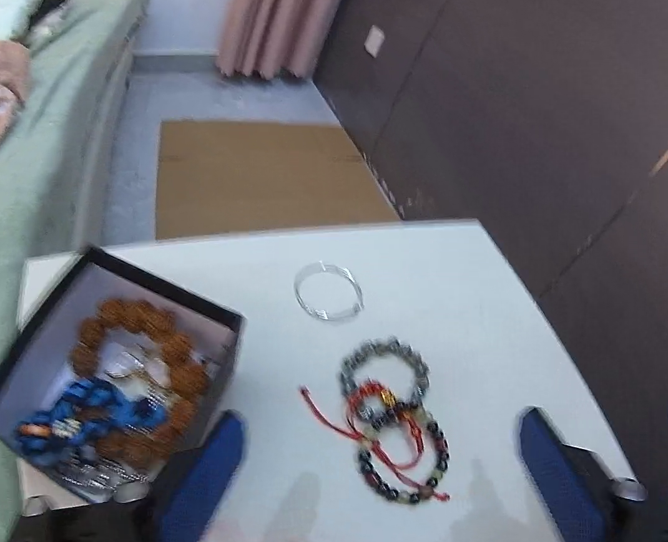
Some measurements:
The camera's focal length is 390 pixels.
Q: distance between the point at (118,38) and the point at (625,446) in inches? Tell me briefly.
56.9 inches
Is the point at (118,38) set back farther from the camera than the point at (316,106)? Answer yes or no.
no
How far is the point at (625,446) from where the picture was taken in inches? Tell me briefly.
20.6 inches from the camera.
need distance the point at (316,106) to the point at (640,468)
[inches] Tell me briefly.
Around 63.7 inches, point to point.
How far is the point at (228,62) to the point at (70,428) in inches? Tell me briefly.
It's about 61.2 inches.
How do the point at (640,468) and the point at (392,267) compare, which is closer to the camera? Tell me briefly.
The point at (392,267) is nearer.
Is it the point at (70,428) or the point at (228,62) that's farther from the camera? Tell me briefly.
The point at (228,62) is further.
